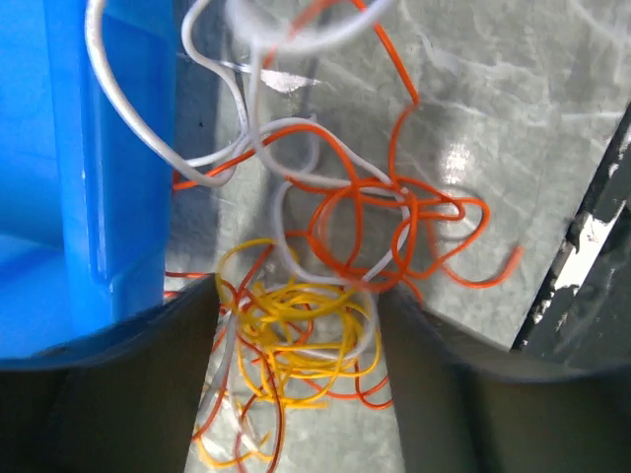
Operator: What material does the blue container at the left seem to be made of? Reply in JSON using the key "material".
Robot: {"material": "plastic"}
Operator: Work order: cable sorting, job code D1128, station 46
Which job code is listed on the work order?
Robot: The job code listed is D1128.
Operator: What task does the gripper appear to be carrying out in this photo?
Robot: It seems to be picking up or sorting tangled strands of wire or cord.
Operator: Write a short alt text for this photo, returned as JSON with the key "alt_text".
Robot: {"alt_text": "Dark gripper fingers around tangled yellow, orange and white strands on a worn grey surface, beside a blue bin"}
Operator: Is distance camera to the spot at pixel (x=379, y=186) smaller than 20 cm? Return a boolean.
Robot: true
